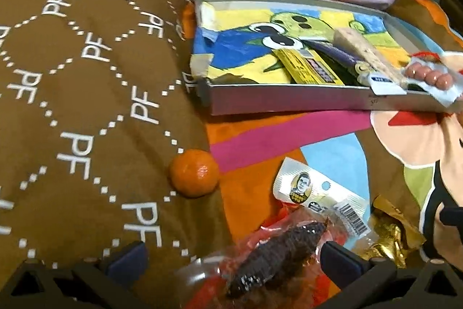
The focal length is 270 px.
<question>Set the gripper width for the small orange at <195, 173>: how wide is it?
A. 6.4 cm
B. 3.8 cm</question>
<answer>B</answer>
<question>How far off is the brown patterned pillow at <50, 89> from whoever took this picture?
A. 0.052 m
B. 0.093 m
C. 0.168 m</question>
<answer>C</answer>
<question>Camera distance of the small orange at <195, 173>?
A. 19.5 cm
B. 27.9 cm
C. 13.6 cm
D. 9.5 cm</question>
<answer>A</answer>
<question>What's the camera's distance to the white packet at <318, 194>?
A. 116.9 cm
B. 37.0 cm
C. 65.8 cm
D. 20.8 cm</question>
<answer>D</answer>
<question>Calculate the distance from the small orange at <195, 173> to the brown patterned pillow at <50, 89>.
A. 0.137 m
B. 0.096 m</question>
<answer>A</answer>
